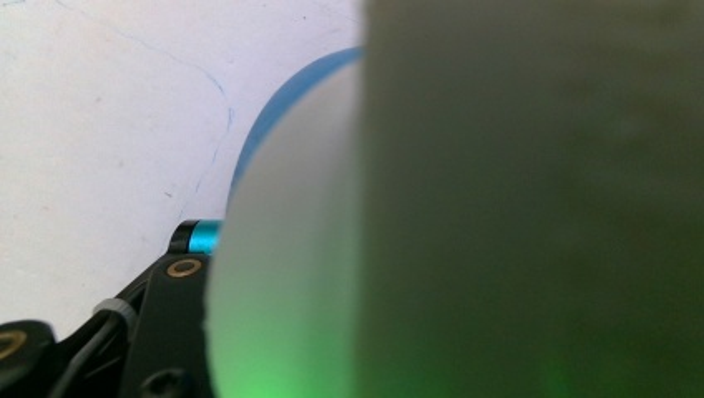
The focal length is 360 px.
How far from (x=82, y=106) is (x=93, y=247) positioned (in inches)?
3.41

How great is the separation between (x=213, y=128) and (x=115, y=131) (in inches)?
2.34

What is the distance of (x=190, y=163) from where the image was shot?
0.701ft

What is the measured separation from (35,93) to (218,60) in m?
0.113

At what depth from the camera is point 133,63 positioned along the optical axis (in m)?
0.222

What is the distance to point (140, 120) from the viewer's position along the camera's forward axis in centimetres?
21.7

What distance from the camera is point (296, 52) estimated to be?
0.730ft

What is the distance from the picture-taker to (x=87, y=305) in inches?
7.98

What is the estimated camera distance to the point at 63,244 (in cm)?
20.7

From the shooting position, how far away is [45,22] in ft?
0.737

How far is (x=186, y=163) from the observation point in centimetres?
21.4

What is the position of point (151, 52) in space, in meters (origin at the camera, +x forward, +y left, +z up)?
(0.223, 0.125, 0.092)

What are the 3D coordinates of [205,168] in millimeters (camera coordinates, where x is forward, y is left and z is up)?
(213, 87, 18)

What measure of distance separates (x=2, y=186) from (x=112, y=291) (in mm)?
92

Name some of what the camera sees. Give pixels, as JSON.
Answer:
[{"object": "bottle", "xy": [283, 216]}]
